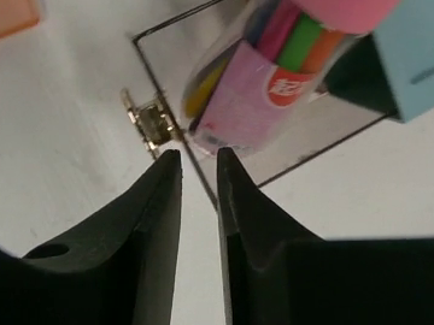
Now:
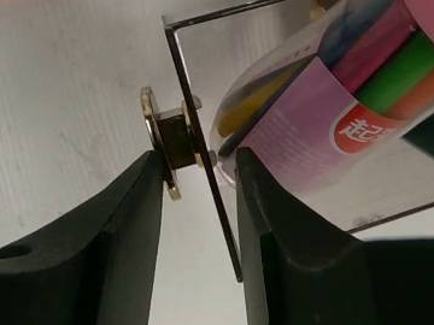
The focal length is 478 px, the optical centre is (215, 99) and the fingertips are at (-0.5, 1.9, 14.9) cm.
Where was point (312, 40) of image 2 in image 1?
[239, 29]
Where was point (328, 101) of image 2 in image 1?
[258, 71]
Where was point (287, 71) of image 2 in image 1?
[226, 55]
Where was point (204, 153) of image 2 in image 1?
[177, 131]
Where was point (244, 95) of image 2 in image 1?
[199, 80]
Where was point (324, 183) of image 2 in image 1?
[272, 136]
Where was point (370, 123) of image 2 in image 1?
[290, 80]
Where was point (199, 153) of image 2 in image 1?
[174, 131]
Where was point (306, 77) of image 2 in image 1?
[239, 57]
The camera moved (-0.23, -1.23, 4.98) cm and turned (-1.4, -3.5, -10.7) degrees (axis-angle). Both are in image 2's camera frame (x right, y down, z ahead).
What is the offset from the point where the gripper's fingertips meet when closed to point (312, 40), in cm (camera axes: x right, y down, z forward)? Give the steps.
Match in image 1: (239, 29)
Lens distortion: small
Without the rotation = (239, 29) rotated by (1.4, 3.5, 10.7) degrees = (282, 25)
Parallax in x = 282 − 312 = -30 px
Pixels from centre = 282 − 215 = 67 px
Depth = (focal length × move right − pixels from centre × move ahead) ÷ parallax = (478 × (-0.23) − 67 × 4.98) ÷ (-30) = (-109.94 − 333.66) ÷ (-30) = -443.6 ÷ (-30) = 14.8 cm
Right of the camera = (x − centre x) × depth ÷ focal length = (312 − 215) × 14.8 ÷ 478 = 3.0 cm
Down from the camera = (y − centre y) × depth ÷ focal length = (40 − 99) × 14.8 ÷ 478 = -1.8 cm
Offset = (right, down, depth) − fingertips = (3.0, -1.8, 14.8) − (-0.5, 1.9, 14.9) = (3.5, -3.7, -0.1) cm
Would the fingertips close on that exact spot? no
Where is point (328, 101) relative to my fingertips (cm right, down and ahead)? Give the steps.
Match in image 1: (258, 71)
Lens distortion: small
Without the rotation = (258, 71) rotated by (1.4, 3.5, 10.7) degrees = (293, 70)
Parallax in x = 293 − 328 = -35 px
Pixels from centre = 293 − 215 = 78 px
Depth = (focal length × move right − pixels from centre × move ahead) ÷ parallax = (478 × (-0.23) − 78 × 4.98) ÷ (-35) = (-109.94 − 388.44) ÷ (-35) = -498.38 ÷ (-35) = 14.2 cm
Right of the camera = (x − centre x) × depth ÷ focal length = (328 − 215) × 14.2 ÷ 478 = 3.4 cm
Down from the camera = (y − centre y) × depth ÷ focal length = (101 − 99) × 14.2 ÷ 478 = 0.1 cm
Offset = (right, down, depth) − fingertips = (3.4, 0.1, 14.2) − (-0.5, 1.9, 14.9) = (3.9, -1.8, -0.7) cm
Would the fingertips close on that exact spot? maybe
